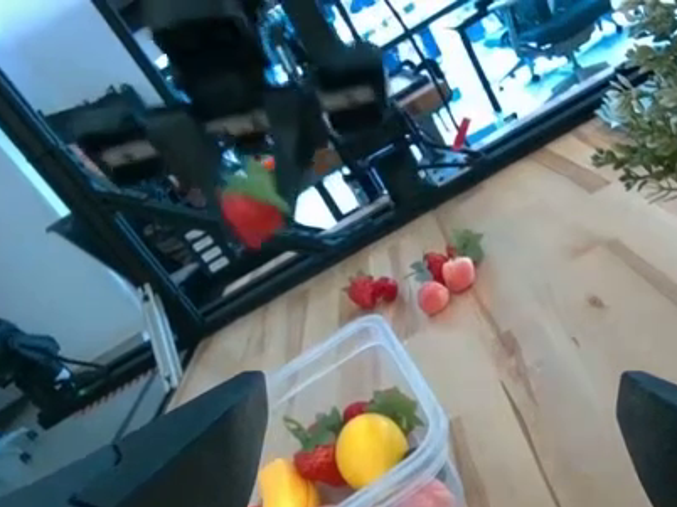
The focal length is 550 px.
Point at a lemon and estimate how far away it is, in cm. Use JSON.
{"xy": [369, 448], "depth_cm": 31.7}
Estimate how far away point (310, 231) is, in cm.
77.4
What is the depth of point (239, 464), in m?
0.09
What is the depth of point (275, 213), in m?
0.30
